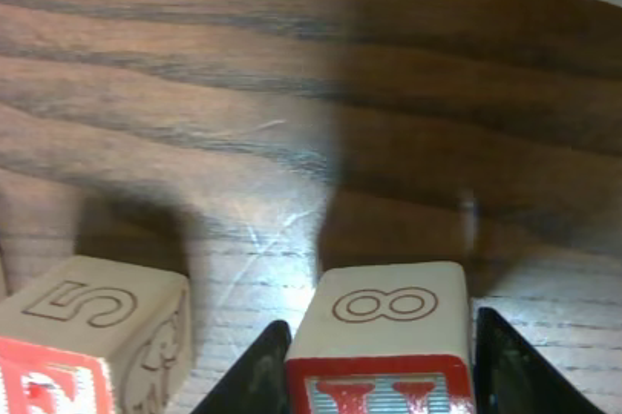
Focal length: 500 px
> By how much, and which way, is the block @ (x=77, y=353) off to the side of the gripper?
A) right: 0.05 meters
B) left: 0.05 meters
B) left: 0.05 meters
> depth of the block @ (x=77, y=353)
A) 0.04 meters
B) 0.09 meters
C) 0.02 meters
B) 0.09 meters
